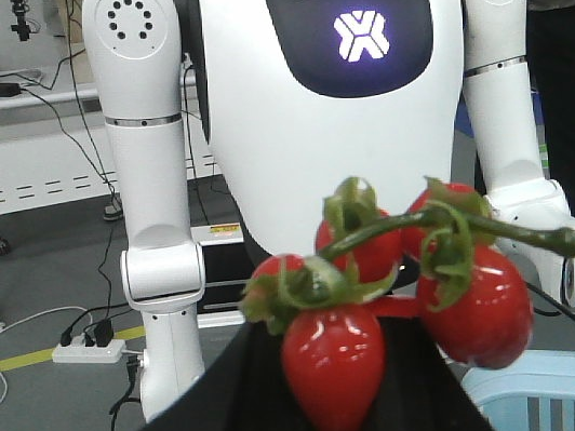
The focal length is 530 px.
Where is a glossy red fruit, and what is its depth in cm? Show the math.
Position in the image: (483, 330)
Opposite edges: (433, 338), (525, 286)
Size in pixels = √((525 - 433)² + (338 - 286)²) = 106 px
Real size ≈ 1.9 cm
Distance = focal length × real size / size in pixels = 530 × 1.9 / 106 = 9.5 cm
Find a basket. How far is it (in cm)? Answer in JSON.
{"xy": [558, 405], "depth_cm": 38.5}
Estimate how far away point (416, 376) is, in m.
0.092
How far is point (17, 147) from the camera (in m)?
1.957
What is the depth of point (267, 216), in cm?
60.4
